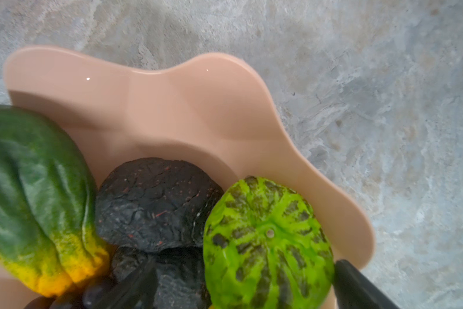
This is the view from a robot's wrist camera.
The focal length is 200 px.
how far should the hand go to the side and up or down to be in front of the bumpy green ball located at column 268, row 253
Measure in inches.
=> 0.3 right / 0.8 up
